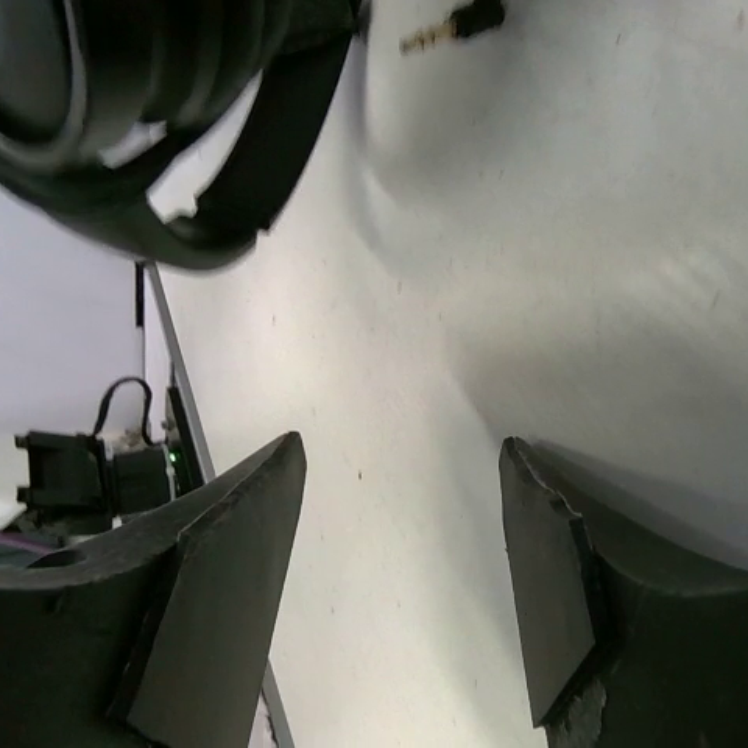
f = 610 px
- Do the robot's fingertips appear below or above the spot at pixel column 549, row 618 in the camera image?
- In the camera image, the robot's fingertips are above the spot at pixel column 549, row 618.
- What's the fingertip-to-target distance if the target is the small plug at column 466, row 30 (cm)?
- Estimated at 10.4 centimeters.
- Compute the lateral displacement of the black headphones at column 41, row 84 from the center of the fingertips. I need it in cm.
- I'd say 5.4 centimeters left.
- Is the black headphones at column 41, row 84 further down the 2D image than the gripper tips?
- No.
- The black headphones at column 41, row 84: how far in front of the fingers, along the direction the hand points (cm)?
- Roughly 1.4 centimeters ahead of the tips.
